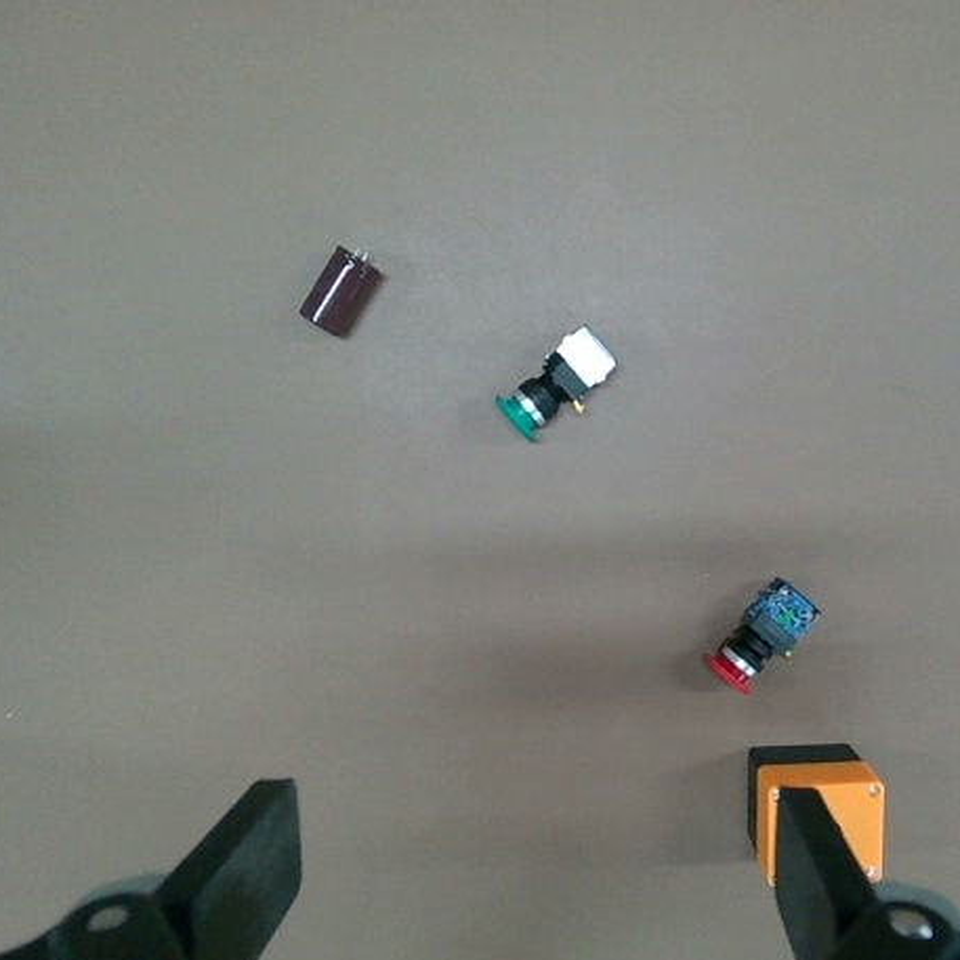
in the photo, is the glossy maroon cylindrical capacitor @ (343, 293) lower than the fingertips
no
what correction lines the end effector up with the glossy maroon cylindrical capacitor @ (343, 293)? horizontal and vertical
0.147 m to the left, 0.154 m up
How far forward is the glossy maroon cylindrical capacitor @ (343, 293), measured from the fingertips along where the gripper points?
0.372 m
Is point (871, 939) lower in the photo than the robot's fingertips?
yes
